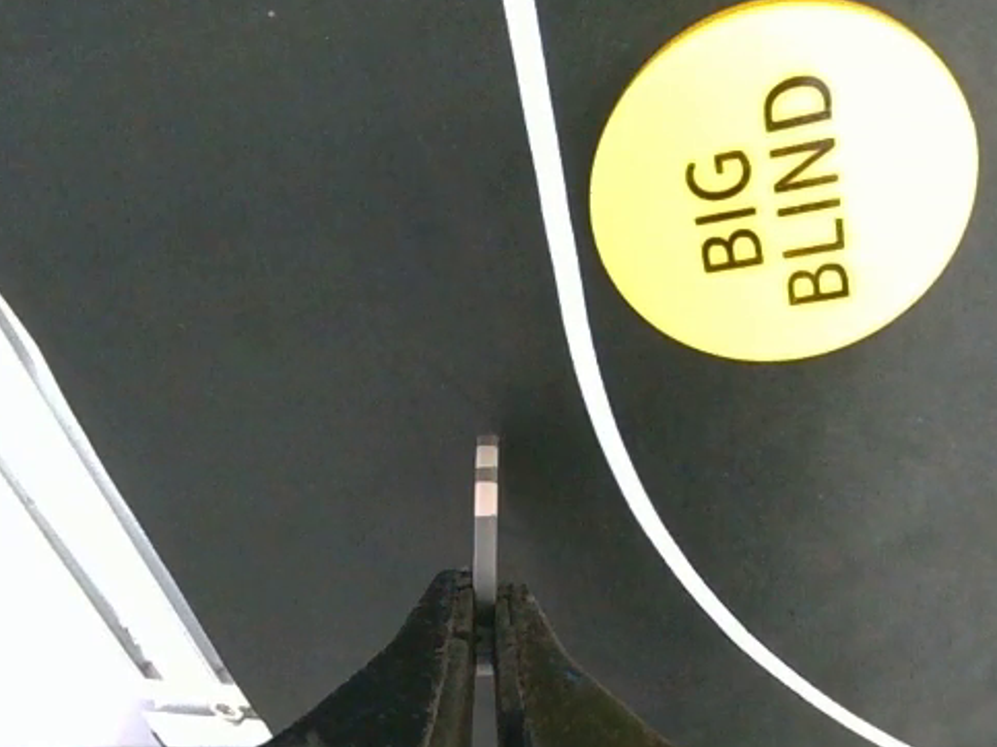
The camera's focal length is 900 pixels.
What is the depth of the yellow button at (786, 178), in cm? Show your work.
True span ≈ 5.0 cm
Opposite edges: (591, 178), (975, 178)
Span in pixels = 975 - 591 = 384 px
Distance from the camera = focal length * true span / span in pixels = 900 * 5.0 / 384 = 11.7 cm
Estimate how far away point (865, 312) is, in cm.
12.8
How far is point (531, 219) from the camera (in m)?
0.136
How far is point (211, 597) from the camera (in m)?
0.220
